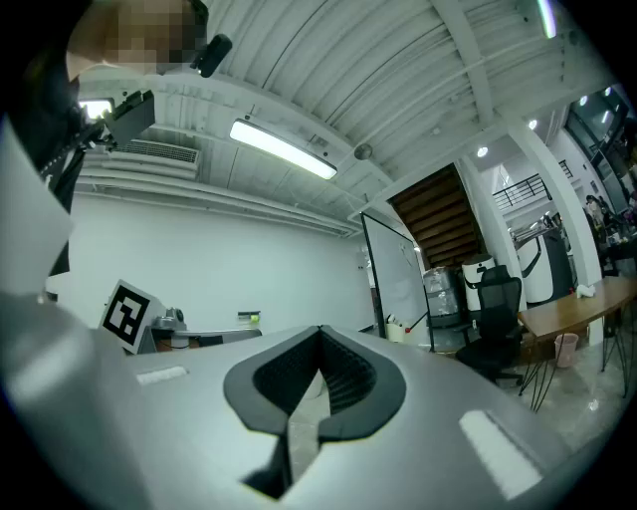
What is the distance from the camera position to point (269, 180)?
6.731 feet

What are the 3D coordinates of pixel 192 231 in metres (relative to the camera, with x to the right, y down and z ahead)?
(-1.813, -0.321, 1.760)

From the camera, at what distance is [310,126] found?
3.884 ft

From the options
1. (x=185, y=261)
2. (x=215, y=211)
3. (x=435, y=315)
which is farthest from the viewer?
(x=435, y=315)

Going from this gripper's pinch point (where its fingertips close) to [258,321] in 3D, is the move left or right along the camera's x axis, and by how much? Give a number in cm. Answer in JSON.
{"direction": "left", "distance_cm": 81.4}

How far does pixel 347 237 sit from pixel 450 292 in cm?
242.4

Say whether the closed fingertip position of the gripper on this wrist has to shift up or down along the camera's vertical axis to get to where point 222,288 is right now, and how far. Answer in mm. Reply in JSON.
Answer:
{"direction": "down", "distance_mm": 404}

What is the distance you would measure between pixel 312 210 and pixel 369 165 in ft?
4.689

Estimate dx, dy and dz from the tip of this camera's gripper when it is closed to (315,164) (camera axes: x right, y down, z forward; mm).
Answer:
(-47, -1011, 1373)

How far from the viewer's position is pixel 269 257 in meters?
2.351

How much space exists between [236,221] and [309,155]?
5.189 feet

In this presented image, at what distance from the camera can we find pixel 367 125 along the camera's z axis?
4.437 feet

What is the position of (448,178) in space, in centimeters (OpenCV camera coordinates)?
(210.5, -123.6, 187.5)

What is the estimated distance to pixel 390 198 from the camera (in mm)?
2494

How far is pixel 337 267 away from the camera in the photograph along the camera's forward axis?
317.0cm

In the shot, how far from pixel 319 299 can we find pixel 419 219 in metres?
2.517

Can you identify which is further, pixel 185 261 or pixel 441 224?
pixel 441 224

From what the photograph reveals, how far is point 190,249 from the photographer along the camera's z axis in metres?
1.682

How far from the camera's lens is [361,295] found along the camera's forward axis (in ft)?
10.889

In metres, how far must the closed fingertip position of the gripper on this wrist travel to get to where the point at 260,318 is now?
2.160

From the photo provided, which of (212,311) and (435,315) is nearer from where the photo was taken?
(212,311)

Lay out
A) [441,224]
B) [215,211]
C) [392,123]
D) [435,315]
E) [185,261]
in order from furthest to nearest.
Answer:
[441,224] > [435,315] > [215,211] > [185,261] > [392,123]

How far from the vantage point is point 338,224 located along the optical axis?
9.338 feet

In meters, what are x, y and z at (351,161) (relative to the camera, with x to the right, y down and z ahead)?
(0.440, -1.278, 1.875)

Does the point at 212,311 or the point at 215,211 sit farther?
the point at 215,211

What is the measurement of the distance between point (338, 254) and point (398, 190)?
177.2 centimetres

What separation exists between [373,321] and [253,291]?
8.991 feet
